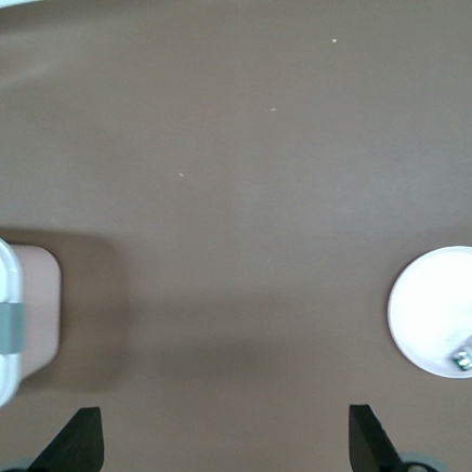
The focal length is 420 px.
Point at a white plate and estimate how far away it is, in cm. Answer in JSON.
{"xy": [457, 291], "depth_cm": 58.6}
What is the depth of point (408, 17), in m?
0.580
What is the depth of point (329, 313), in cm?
61.9
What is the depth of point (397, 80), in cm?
58.7
